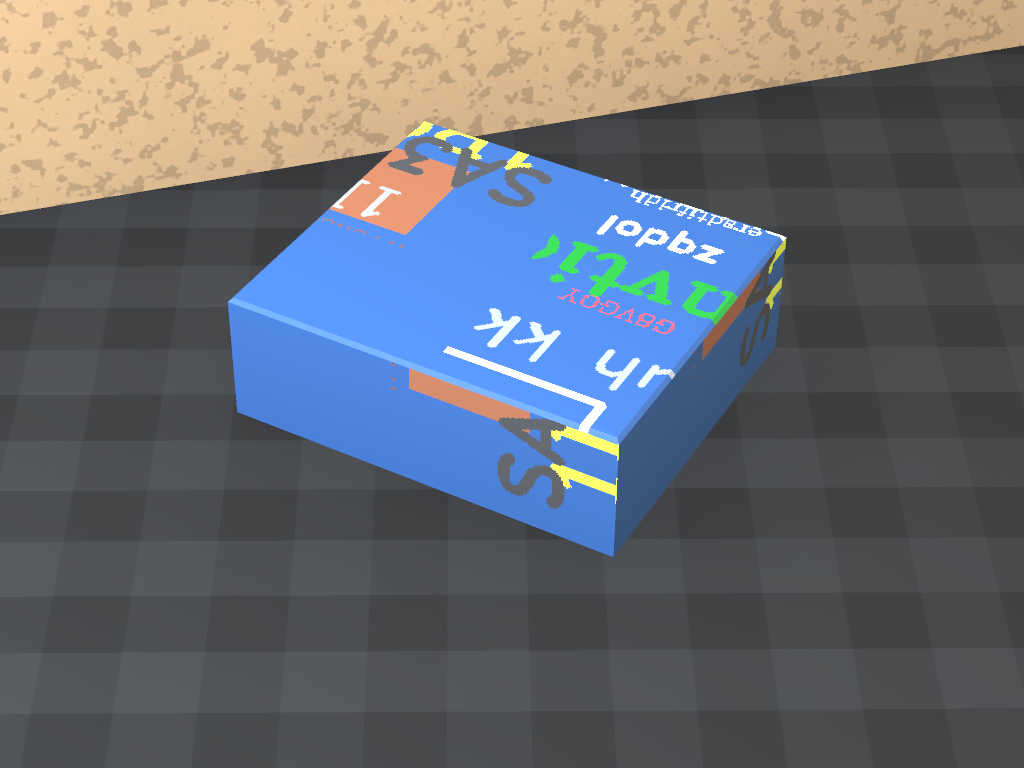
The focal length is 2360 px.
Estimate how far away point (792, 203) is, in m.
0.52
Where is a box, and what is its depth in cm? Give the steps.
Position in the image: (510, 332)
Opposite edges: (294, 240), (727, 407)
Size in the image = √((727 - 294)² + (407 - 240)²) = 464 px
Physical size ≈ 9.0 cm
Distance from the camera = focal length × physical size / size in the image = 2360 × 9.0 / 464 = 45.8 cm
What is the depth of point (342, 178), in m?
0.53
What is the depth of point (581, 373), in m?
0.43
